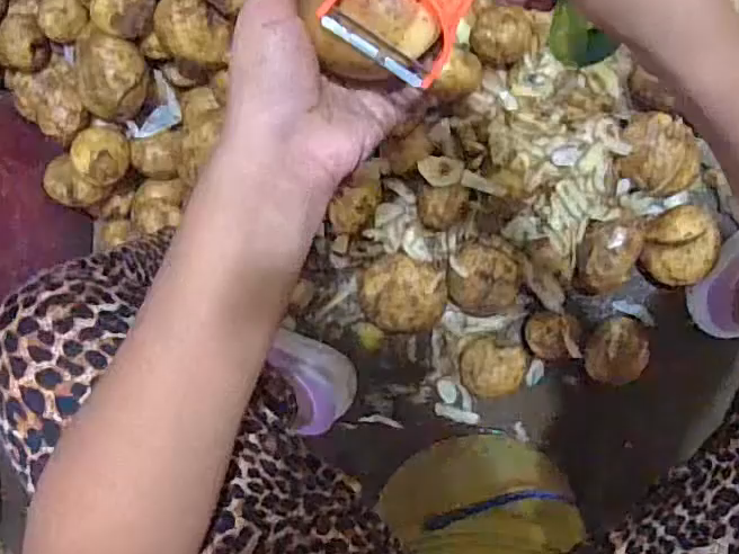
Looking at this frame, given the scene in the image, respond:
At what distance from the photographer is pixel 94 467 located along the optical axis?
267 millimetres

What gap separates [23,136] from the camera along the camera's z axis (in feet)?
2.27

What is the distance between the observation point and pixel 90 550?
10.17 inches

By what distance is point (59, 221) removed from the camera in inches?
28.53

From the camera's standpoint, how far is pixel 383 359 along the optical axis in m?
0.76

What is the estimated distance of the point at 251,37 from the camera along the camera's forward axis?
0.28 meters

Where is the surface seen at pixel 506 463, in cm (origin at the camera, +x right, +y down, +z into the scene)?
(14.5, 19.0, 69.8)

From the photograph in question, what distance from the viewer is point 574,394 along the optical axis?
756 mm

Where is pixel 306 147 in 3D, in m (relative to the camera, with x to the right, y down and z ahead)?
(-0.026, -0.055, 0.290)

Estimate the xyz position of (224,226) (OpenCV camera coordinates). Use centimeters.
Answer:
(-5.9, -2.1, 28.1)

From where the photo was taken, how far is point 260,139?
28.1 cm

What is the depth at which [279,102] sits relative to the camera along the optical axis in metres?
0.28
